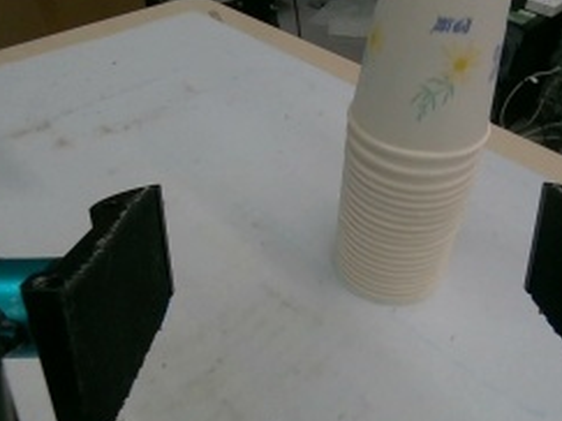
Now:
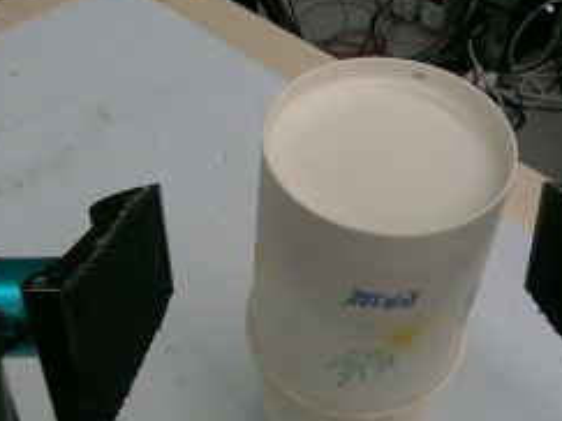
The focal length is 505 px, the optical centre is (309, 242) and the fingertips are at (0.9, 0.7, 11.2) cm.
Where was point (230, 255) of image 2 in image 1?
[296, 173]
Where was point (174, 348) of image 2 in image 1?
[259, 224]
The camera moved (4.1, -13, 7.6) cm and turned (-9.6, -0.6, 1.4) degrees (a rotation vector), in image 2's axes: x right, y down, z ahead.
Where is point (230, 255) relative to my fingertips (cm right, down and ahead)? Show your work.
Match in image 1: (296, 173)
Lens distortion: small
Without the rotation = (296, 173) rotated by (9.6, 0.6, -1.4) degrees = (298, 84)
Parallax in y = 84 - 255 = -171 px
Pixels from centre = 84 - 242 = -158 px
Depth = (focal length * move down - pixels from centre * move ahead) / parallax = (505 * (-13) - (-158) * 7.6) / (-171) = (-6565 - (-1200.8)) / (-171) = -5364.2 / (-171) = 31.4 cm
Right of the camera = (x - centre x) * depth / focal length = (230 - 309) * 31.4 / 505 = -4.9 cm
Down from the camera = (y - centre y) * depth / focal length = (255 - 242) * 31.4 / 505 = 0.8 cm
From the fingertips = (right, down, depth) - fingertips = (-4.9, 0.8, 31.4) - (0.9, 0.7, 11.2) = (-5.8, 0.1, 20.2) cm
Between the fingers? no
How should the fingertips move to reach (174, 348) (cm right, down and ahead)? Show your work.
Match in image 1: (259, 224)
Lens distortion: small
Without the rotation = (259, 224) rotated by (9.6, 0.6, -1.4) degrees = (262, 139)
Parallax in y = 139 - 348 = -209 px
Pixels from centre = 139 - 242 = -103 px
Depth = (focal length * move down - pixels from centre * move ahead) / parallax = (505 * (-13) - (-103) * 7.6) / (-209) = (-6565 - (-782.8)) / (-209) = -5782.2 / (-209) = 27.7 cm
Right of the camera = (x - centre x) * depth / focal length = (174 - 309) * 27.7 / 505 = -7.4 cm
Down from the camera = (y - centre y) * depth / focal length = (348 - 242) * 27.7 / 505 = 5.8 cm
From the fingertips = (right, down, depth) - fingertips = (-7.4, 5.8, 27.7) - (0.9, 0.7, 11.2) = (-8.3, 5.1, 16.5) cm
Between the fingers? no
